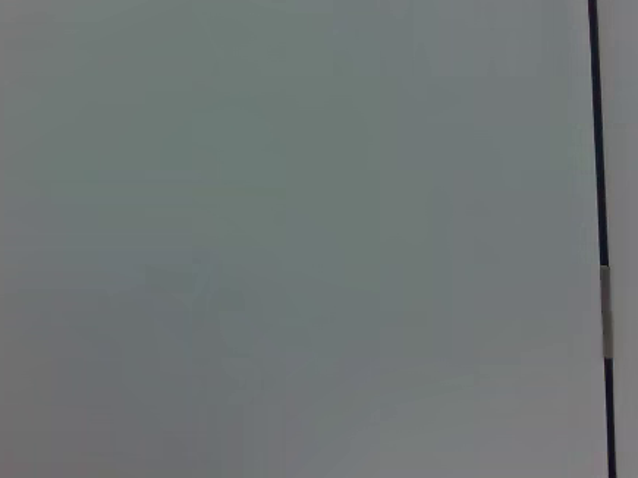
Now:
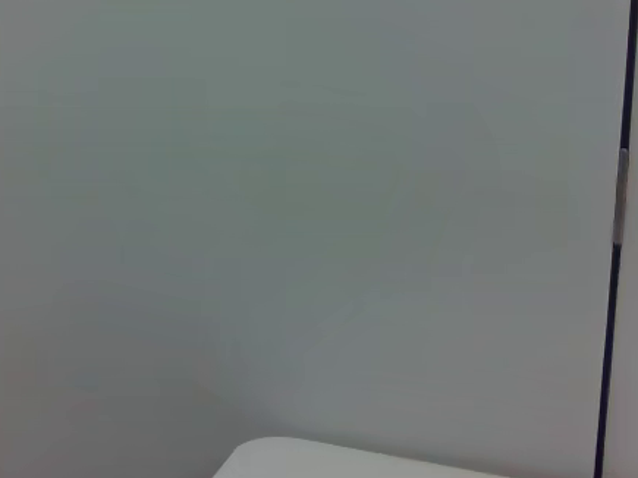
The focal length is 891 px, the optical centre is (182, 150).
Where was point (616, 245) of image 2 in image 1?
[608, 359]
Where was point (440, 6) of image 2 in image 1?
[415, 139]
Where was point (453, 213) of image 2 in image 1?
[448, 336]
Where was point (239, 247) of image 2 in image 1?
[244, 380]
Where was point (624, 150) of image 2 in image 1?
[604, 266]
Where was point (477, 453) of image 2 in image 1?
out of view
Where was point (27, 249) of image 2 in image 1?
[34, 394]
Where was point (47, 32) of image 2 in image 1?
[44, 181]
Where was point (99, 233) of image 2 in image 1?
[105, 374]
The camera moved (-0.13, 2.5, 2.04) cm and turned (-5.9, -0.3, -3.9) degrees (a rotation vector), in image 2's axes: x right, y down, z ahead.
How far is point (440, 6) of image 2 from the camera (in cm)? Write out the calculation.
Match in image 1: (415, 139)
Lens distortion: small
With the camera's turn undone = (415, 139) rotated by (5.9, 0.3, 3.9) degrees = (425, 63)
Disparity in y = 63 - 6 = 57 px
Pixels from centre = 63 - 150 = -87 px
Depth = (focal length * move down - pixels from centre * move ahead) / disparity = (891 * 2.5 - (-87) * 2.04) / 57 = (2227.5 - (-177.48)) / 57 = 2404.98 / 57 = 42.2 cm
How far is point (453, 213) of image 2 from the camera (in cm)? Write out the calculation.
Match in image 1: (448, 336)
Lens distortion: small
With the camera's turn undone = (448, 336) rotated by (5.9, 0.3, 3.9) degrees = (439, 260)
Disparity in y = 260 - 213 = 47 px
Pixels from centre = 260 - 150 = 110 px
Depth = (focal length * move down - pixels from centre * move ahead) / disparity = (891 * 2.5 - 110 * 2.04) / 47 = (2227.5 - 224.4) / 47 = 2003.1 / 47 = 42.6 cm
